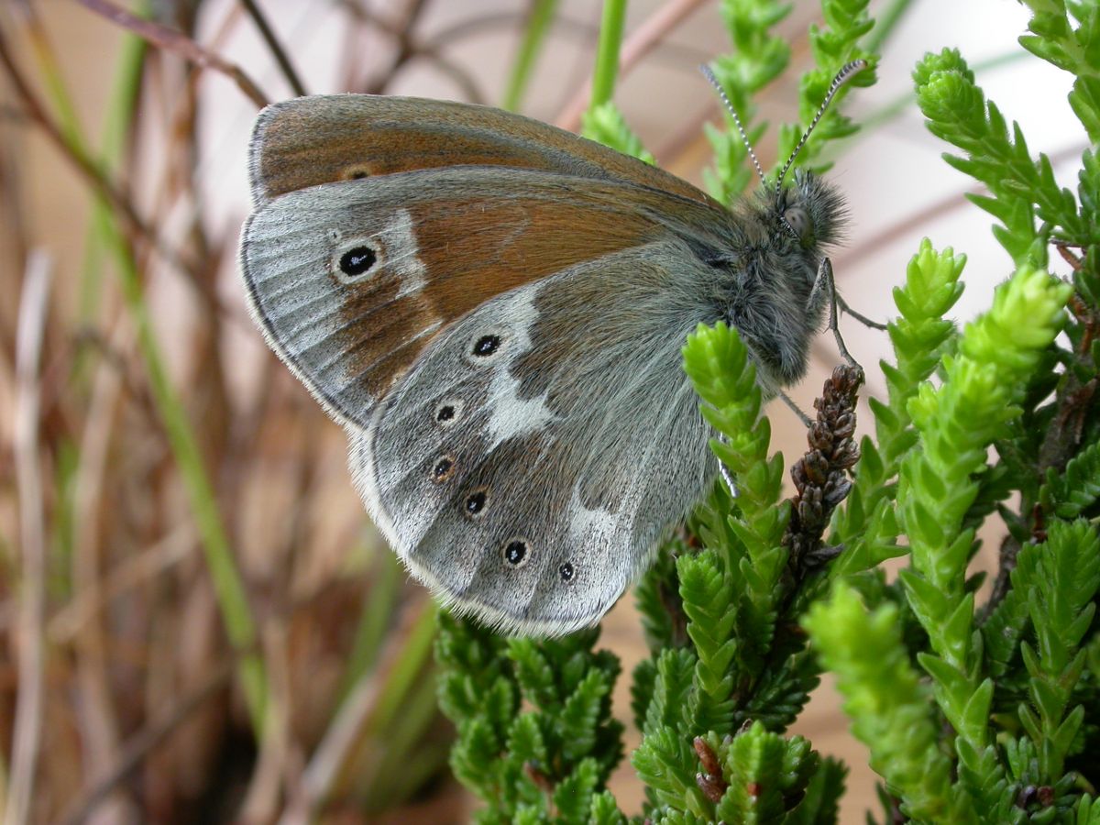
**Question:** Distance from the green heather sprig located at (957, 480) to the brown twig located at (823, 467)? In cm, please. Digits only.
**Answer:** 0.6

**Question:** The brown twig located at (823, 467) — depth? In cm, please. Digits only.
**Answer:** 5.4

